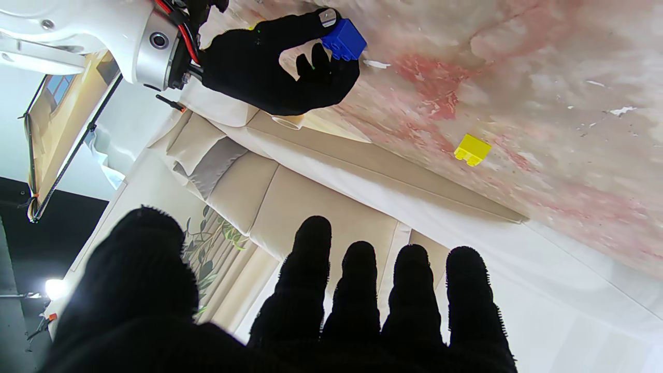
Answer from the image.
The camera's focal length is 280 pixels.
From the lens, the surface at (286, 216) is about 722 mm away.
In camera coordinates, the surface at (280, 214) has a depth of 732 mm.
Between the surface at (548, 264) and the surface at (269, 58), the more distant from the lens is the surface at (548, 264).
The surface at (191, 128) lies at roughly 1030 mm from the camera.
